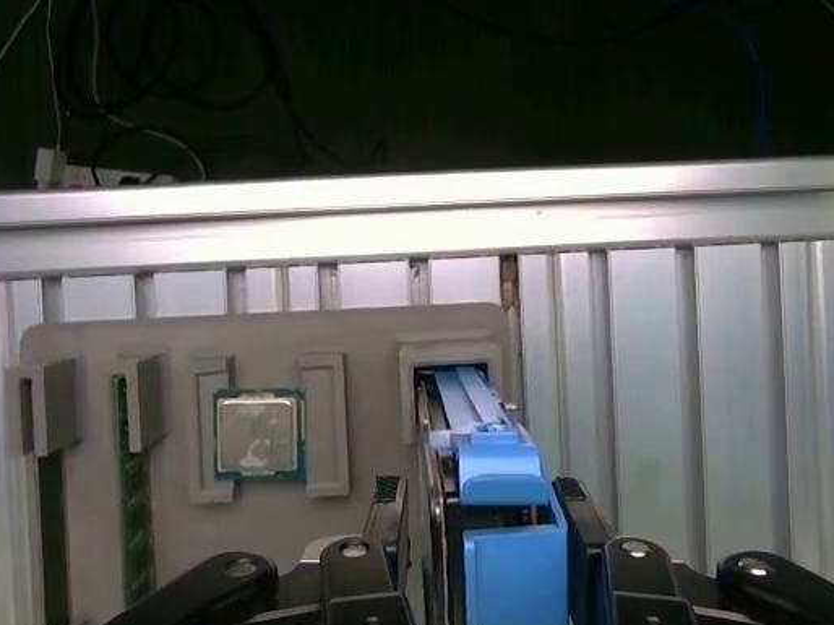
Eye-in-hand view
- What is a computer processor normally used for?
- running a computer's calculations
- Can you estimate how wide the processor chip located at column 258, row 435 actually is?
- About 1.4 inches.
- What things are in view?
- gripper, blue part, processor chip, green circuit board, grey fixture, metal surface, cables
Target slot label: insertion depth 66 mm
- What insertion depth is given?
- The insertion depth given is 66 mm.
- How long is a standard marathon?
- about 42.2 kilometres
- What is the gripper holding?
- a blue and black part
